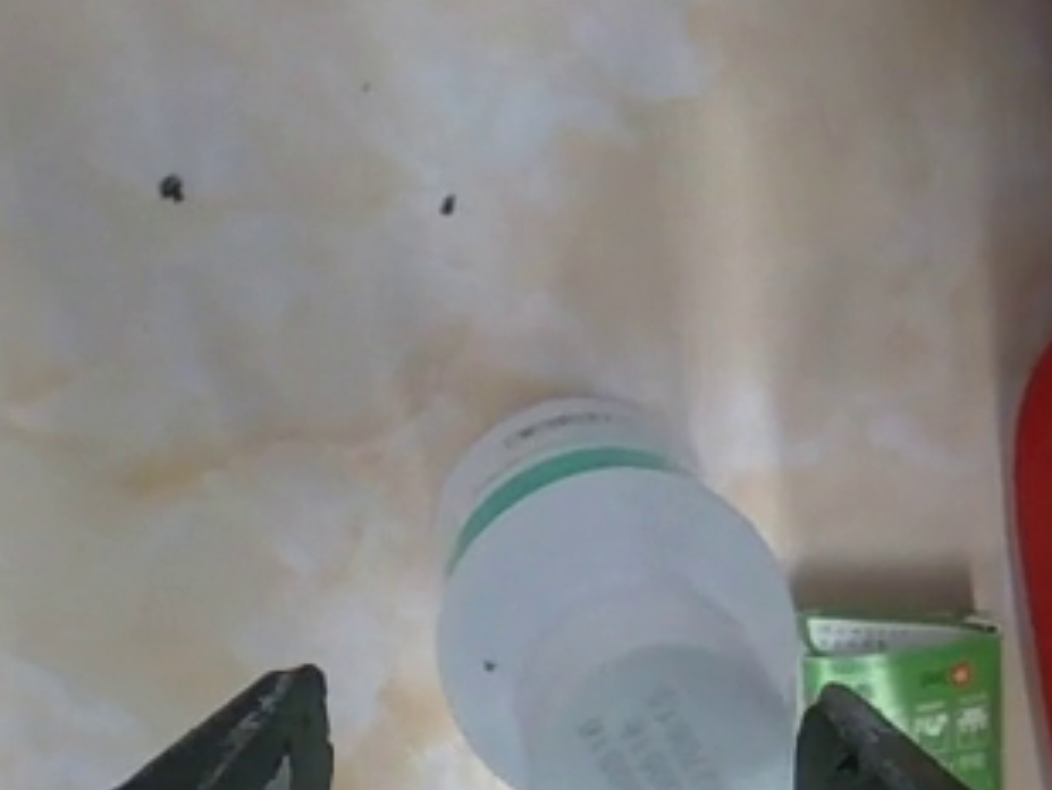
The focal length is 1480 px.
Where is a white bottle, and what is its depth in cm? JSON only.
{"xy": [617, 648], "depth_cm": 15.0}
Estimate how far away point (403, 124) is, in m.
0.23
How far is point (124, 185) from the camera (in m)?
0.23
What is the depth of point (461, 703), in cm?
18.8
